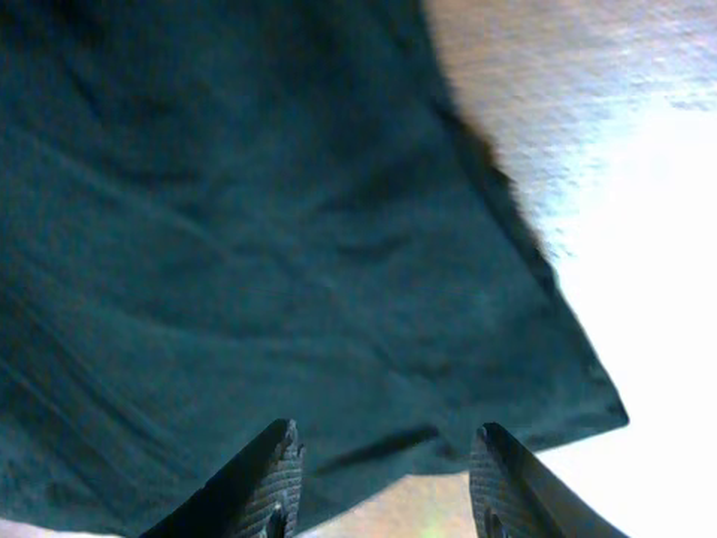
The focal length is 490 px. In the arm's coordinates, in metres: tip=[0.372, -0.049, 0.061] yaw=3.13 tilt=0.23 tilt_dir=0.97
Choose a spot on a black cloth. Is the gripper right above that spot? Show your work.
Black cloth: pixel (224, 253)
Going straight down, the gripper lands at: (415, 247)
Offset right in the image: about -0.066 m
Offset up in the image: about -0.010 m
Image right, in the arm's axes = (cos(yaw), sin(yaw)) = (cos(3.13), sin(3.13)) = (-1.000, 0.012)
Image up, in the arm's axes = (-sin(yaw), cos(yaw)) = (-0.012, -1.000)
Move = offset right * image right + offset up * image up = -0.066 * (-1.000, 0.012) + (-0.010) * (-0.012, -1.000) = (0.066, 0.009) m
Target = tip + move = (0.372, -0.049) + (0.066, 0.009) = (0.438, -0.040) m
Length of the move = sqrt(0.066^2 + 0.009^2) = 0.067 m
Lined up (within 0.02 m)? 0.067 >= 0.02, so no
